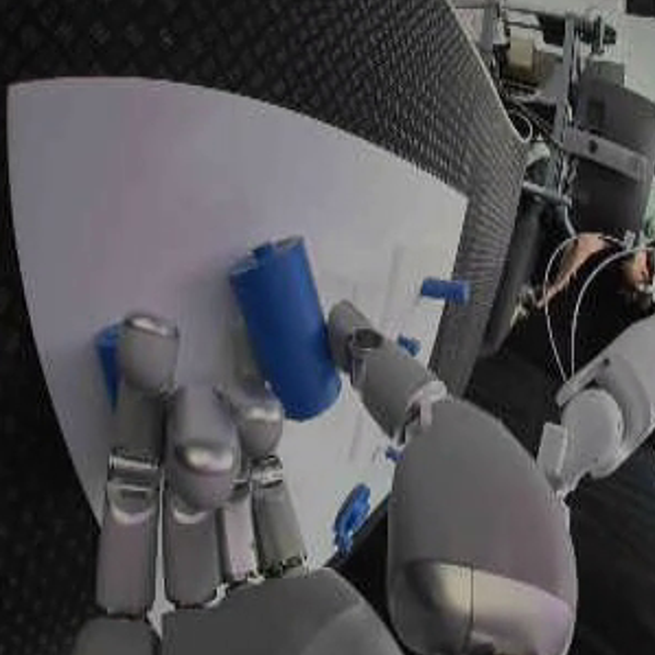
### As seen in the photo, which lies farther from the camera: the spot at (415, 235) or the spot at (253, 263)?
the spot at (415, 235)

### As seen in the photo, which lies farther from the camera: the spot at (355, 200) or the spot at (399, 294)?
the spot at (399, 294)

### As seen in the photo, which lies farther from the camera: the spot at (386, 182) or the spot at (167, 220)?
the spot at (386, 182)

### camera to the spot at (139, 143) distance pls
8.6 cm

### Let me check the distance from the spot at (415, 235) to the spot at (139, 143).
21.4 cm

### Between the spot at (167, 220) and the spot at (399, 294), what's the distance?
18.9 cm

